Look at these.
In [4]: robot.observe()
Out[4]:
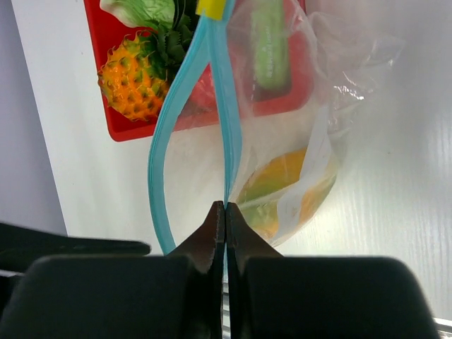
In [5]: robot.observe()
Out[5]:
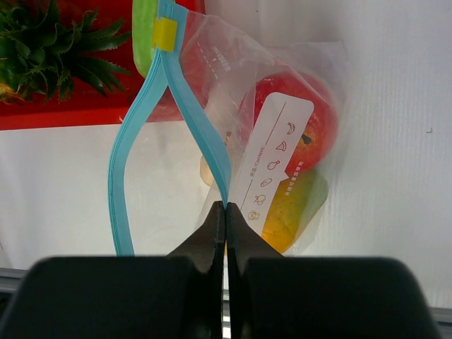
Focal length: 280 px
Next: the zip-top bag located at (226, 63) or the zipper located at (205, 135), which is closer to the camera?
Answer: Looking at the zip-top bag located at (226, 63) and the zipper located at (205, 135), what sits nearer the lens is the zipper.
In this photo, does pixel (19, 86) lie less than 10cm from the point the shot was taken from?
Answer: Nope
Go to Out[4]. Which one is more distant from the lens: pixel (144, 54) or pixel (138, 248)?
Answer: Checking pixel (144, 54) against pixel (138, 248), the farther from the camera turns out to be pixel (144, 54).
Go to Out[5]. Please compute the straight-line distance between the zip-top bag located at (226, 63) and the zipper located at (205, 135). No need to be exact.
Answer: From the zip-top bag located at (226, 63) to the zipper located at (205, 135) it is 12cm.
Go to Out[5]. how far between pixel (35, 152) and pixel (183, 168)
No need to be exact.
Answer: Taking depth into account, pixel (35, 152) and pixel (183, 168) are 21cm apart.
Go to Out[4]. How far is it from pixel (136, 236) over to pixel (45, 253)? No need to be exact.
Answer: Pixel (45, 253) lies at a distance from pixel (136, 236) of about 41cm.
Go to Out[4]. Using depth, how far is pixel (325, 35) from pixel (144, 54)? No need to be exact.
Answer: Measured point to point, pixel (325, 35) and pixel (144, 54) are 20cm apart.
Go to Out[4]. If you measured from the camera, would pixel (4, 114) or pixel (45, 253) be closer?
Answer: Comparing pixel (4, 114) and pixel (45, 253), the smaller distance from the camera belongs to pixel (45, 253).
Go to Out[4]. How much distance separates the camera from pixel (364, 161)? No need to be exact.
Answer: In camera coordinates, pixel (364, 161) has a depth of 29cm.
